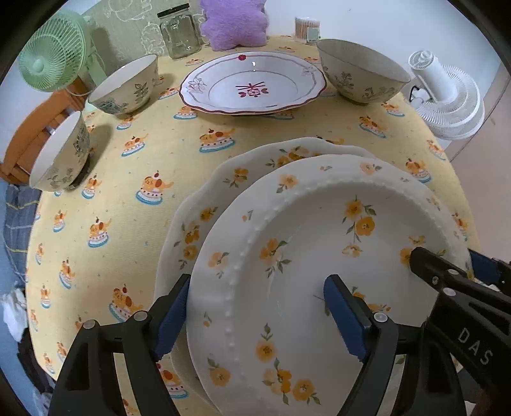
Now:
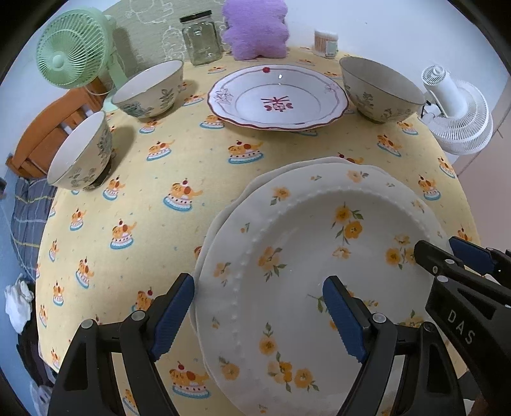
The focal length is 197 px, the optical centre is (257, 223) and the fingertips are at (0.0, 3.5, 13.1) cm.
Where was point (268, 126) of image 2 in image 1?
[237, 111]
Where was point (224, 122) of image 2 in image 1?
[196, 112]
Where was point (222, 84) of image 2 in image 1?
[195, 75]
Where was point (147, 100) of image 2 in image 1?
[121, 96]
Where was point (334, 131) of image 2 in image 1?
[312, 113]
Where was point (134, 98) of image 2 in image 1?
[109, 95]
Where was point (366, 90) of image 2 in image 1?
[344, 69]
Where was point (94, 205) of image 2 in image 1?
[73, 205]
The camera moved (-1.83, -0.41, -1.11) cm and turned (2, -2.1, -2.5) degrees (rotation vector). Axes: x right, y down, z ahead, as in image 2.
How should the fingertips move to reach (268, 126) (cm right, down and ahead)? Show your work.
In image 1: (237, 111)
Lens distortion: too large to triangulate
Estimated depth ≈ 17.3 cm
Right of the camera ≈ 1.0 cm
Down from the camera ≈ -9.3 cm
Offset = (right, down, depth) - fingertips = (1.0, -9.3, 17.3) - (0.0, 3.5, 13.1) = (1.0, -12.8, 4.2) cm
Between the fingers? no
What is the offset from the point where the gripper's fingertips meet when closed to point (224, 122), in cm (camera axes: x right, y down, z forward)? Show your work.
In image 1: (196, 112)
Lens distortion: too large to triangulate
Estimated depth ≈ 22.9 cm
Right of the camera ≈ -4.3 cm
Down from the camera ≈ -13.0 cm
Offset = (right, down, depth) - fingertips = (-4.3, -13.0, 22.9) - (0.0, 3.5, 13.1) = (-4.3, -16.5, 9.8) cm
Between the fingers? no
